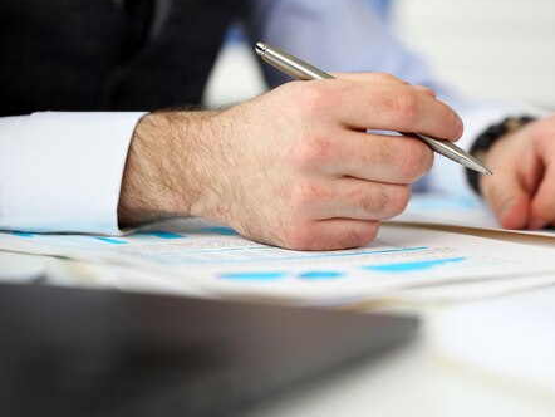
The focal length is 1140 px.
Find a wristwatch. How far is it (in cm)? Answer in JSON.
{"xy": [491, 140], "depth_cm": 69.2}
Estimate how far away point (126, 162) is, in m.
0.55
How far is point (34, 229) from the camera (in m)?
0.55
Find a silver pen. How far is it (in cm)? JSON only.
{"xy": [317, 73], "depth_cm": 53.7}
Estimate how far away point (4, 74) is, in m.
0.72
